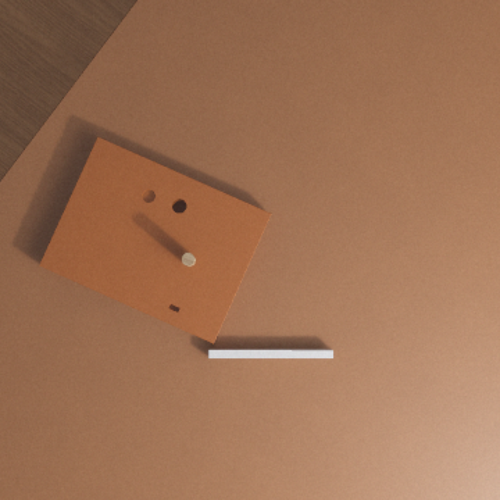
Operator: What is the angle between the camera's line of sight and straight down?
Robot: About 3°.
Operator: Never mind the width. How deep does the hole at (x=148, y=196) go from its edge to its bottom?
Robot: About 5 millimeters.
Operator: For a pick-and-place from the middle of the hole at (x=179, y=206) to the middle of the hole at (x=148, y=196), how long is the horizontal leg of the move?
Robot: About 37 millimeters.
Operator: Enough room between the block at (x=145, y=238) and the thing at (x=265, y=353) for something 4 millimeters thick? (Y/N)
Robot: Y.
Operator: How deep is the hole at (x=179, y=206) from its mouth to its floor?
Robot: About 20 millimeters.
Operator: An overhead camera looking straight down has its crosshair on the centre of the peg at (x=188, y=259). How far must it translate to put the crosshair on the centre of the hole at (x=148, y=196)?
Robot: About 87 millimeters.
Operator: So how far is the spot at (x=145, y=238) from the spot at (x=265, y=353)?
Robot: About 191 millimeters.
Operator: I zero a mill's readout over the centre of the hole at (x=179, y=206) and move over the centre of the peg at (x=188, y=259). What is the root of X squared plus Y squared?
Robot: About 63 millimeters.
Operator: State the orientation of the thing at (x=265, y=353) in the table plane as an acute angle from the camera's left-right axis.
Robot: About 0°.
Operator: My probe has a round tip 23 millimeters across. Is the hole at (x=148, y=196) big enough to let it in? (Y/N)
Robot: N.
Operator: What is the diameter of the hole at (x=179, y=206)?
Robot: About 17 millimeters.
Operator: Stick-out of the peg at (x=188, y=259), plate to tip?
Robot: About 36 millimeters.
